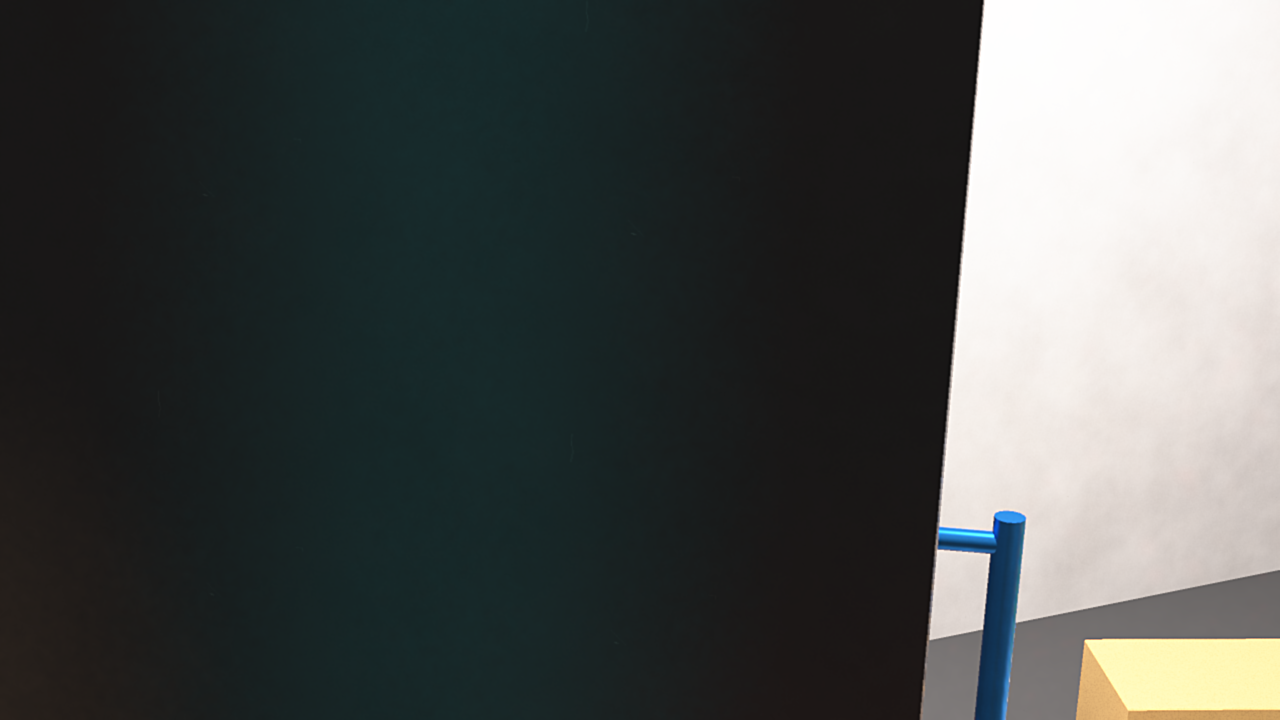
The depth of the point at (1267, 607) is 1.64 m.
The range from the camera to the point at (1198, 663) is 1.39 m.
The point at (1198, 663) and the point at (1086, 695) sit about 0.07 m from each other.
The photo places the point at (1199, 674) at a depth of 1.38 m.
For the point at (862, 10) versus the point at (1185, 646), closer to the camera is the point at (862, 10).
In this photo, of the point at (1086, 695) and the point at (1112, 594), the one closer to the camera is the point at (1086, 695).
